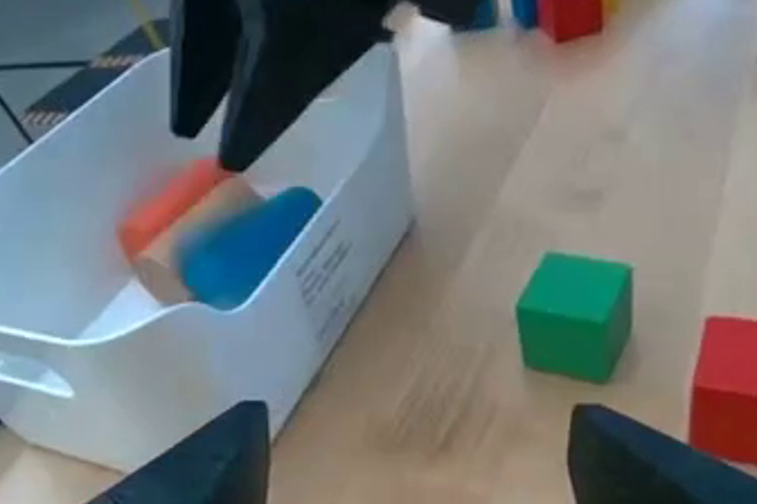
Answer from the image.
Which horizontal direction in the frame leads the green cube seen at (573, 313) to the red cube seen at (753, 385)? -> Right
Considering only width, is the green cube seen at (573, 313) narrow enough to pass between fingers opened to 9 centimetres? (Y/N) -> Y
